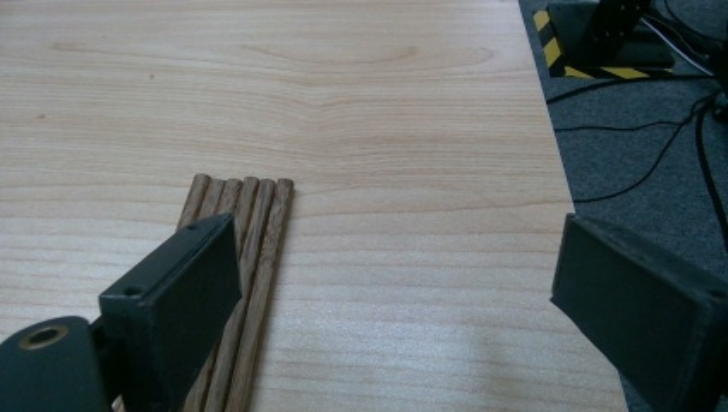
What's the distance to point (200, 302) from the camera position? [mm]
Estimated at 75 mm.
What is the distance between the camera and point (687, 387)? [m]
Its depth is about 0.061 m.
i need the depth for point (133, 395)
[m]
Roughly 0.063 m.
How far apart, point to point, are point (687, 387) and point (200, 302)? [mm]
Just about 87 mm.
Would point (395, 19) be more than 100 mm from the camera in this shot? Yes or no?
yes
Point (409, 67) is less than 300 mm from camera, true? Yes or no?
yes
